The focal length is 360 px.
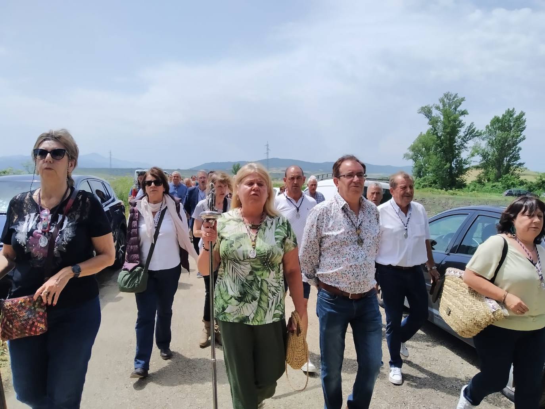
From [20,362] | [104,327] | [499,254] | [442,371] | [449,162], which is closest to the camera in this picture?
[20,362]

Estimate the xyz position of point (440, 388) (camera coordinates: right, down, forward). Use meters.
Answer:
(1.61, 1.76, 3.44)

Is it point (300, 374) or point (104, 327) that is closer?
point (300, 374)

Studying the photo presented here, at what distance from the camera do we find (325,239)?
8.80ft

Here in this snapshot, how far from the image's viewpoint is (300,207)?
435cm

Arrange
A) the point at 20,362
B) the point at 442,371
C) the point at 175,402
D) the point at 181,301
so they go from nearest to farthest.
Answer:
1. the point at 20,362
2. the point at 175,402
3. the point at 442,371
4. the point at 181,301

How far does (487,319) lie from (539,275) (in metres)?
0.49

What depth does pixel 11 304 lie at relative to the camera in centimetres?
202

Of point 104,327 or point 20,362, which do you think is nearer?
point 20,362

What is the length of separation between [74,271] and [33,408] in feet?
2.93

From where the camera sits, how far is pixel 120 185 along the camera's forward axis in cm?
1945

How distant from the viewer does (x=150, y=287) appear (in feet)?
12.0

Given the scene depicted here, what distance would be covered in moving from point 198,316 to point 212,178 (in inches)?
84.1

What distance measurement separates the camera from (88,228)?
2250 mm

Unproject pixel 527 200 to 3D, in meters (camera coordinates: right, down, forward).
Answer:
(1.88, -0.03, 2.64)

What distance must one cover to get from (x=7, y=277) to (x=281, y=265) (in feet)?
11.7

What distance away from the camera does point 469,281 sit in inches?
104

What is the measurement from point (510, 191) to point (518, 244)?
2.04 m

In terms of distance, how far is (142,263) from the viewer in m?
3.61

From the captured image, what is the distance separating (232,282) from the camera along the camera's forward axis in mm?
2344

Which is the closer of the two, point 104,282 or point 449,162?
point 104,282

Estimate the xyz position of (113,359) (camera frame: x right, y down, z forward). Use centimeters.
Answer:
(-172, 168, 388)

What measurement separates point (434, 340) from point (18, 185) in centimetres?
672
